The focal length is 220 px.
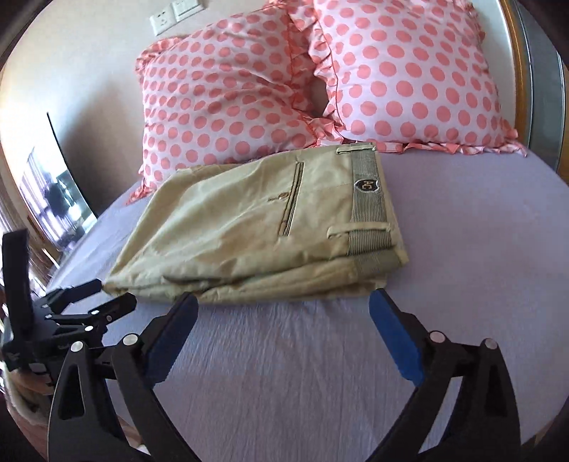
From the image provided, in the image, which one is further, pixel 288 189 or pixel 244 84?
pixel 244 84

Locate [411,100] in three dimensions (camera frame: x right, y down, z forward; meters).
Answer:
(0.200, -0.205, 0.256)

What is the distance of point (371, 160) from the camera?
22.9 centimetres

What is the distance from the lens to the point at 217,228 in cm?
22.8

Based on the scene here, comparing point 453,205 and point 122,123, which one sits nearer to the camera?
point 453,205

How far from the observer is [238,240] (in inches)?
7.52

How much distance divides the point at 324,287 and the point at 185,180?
0.292 metres

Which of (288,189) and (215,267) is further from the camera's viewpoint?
(288,189)

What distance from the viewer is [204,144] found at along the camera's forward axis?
388 mm

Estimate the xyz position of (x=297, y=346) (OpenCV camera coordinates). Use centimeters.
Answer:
(0.9, 7.8, 13.4)

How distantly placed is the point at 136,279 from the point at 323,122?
16.32 inches

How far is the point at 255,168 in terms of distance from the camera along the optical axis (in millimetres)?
279

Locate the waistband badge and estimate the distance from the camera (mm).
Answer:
[365, 185], 201 mm

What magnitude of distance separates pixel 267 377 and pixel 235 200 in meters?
0.197

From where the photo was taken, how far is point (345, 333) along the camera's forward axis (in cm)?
13.2

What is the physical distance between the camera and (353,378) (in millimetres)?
107

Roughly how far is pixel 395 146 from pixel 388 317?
0.315m

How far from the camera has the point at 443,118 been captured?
0.249 m
